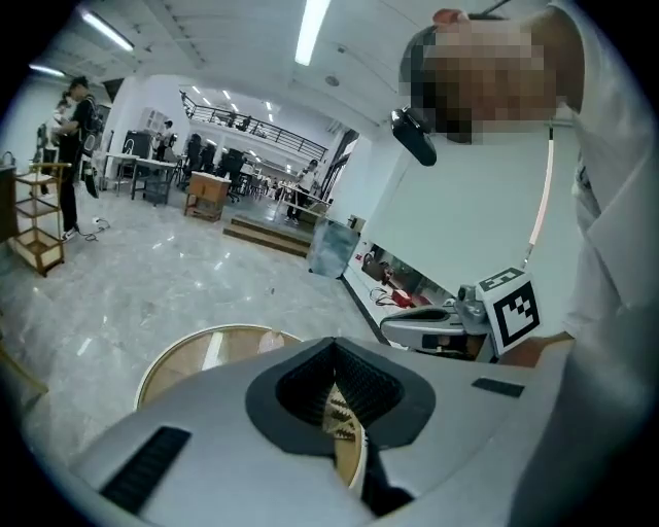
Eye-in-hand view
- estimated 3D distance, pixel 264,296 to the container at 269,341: 1.0 meters.
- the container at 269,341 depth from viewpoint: 0.4 meters.
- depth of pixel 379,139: 2.4 meters.
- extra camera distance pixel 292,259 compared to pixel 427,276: 1.0 meters.
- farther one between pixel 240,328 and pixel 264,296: Pixel 264,296.
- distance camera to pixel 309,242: 2.9 meters.
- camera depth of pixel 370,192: 2.3 meters.
